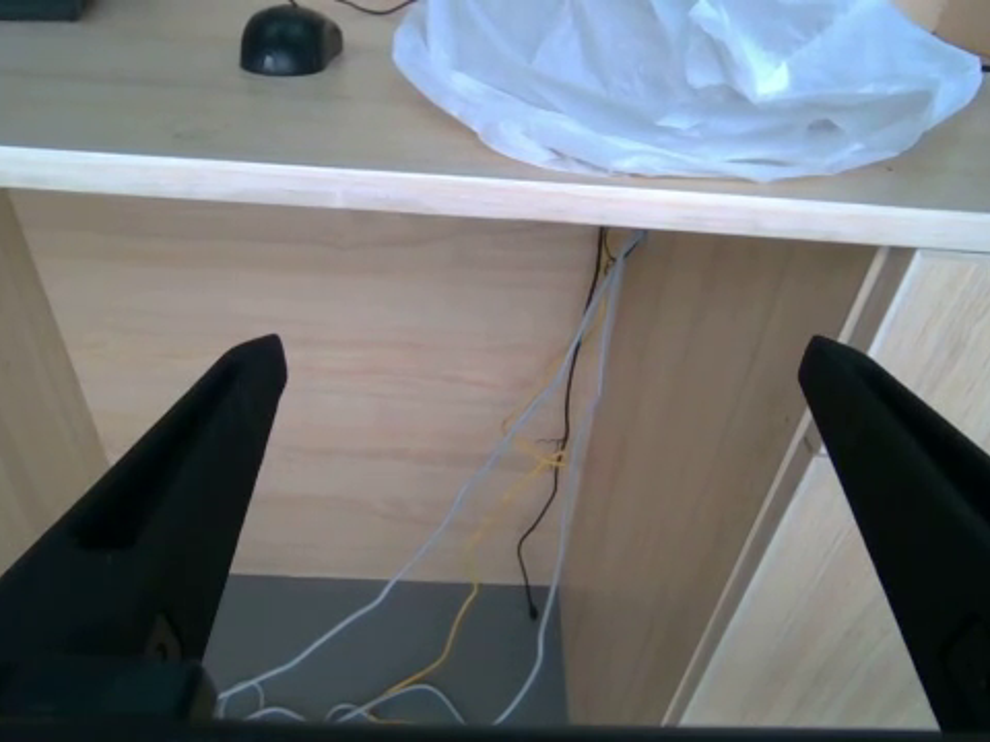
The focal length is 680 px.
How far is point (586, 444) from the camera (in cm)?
98.4
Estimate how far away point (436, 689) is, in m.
1.085
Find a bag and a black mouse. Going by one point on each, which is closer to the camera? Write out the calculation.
Bag: pixel (743, 89), depth ~ 24.2 cm
Black mouse: pixel (289, 34), depth ~ 41.0 cm
Comparison: 24.2 < 41.0
Answer: bag
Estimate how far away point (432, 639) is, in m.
1.129
